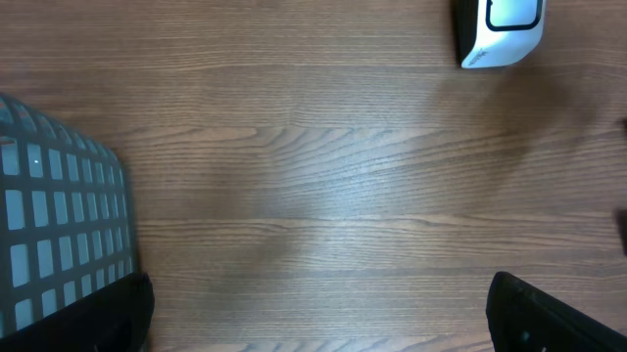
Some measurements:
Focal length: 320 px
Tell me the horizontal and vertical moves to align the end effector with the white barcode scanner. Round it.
Lining up the fingers on the white barcode scanner means moving them 9 inches to the right and 3 inches up.
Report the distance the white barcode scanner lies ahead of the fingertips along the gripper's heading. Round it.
Moving straight along its axis, the tool tip reaches the level of the white barcode scanner after 15 inches.
